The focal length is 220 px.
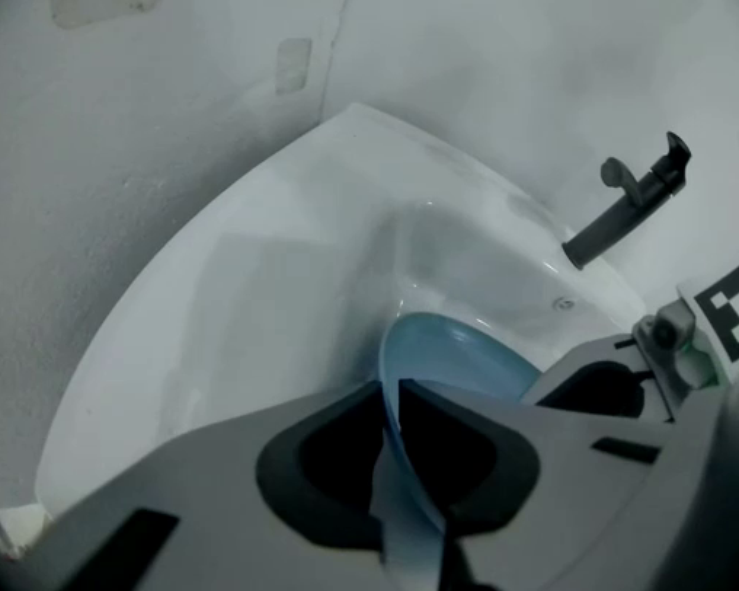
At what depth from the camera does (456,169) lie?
0.705 ft

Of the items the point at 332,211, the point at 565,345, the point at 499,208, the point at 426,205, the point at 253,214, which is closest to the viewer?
the point at 253,214

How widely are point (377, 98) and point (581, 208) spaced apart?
0.33 meters

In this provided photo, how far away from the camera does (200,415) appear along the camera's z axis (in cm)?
7.3

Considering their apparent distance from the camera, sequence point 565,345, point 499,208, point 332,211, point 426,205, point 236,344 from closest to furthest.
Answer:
point 236,344 → point 332,211 → point 426,205 → point 499,208 → point 565,345

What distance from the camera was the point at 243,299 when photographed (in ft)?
0.32

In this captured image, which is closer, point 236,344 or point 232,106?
point 236,344

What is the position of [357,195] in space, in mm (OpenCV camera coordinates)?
(-10, -74, 153)

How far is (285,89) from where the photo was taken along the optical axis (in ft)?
0.54

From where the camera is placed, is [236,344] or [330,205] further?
[330,205]

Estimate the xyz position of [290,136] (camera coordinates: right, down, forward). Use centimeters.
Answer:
(-10.0, -19.2, 22.1)

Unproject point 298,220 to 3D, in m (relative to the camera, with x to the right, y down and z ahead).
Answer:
(-0.043, -0.045, 0.126)

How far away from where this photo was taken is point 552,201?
238 millimetres

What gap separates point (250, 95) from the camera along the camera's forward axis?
0.13 meters

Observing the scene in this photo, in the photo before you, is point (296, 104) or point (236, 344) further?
point (296, 104)

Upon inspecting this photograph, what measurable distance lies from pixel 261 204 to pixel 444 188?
16.8 cm

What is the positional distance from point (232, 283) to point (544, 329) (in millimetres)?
354

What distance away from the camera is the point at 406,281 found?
0.805 ft

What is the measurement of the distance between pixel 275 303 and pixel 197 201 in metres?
0.14

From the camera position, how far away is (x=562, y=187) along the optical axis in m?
0.22

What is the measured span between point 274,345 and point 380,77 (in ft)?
1.01

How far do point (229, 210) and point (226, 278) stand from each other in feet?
0.14

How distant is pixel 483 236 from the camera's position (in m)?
0.20
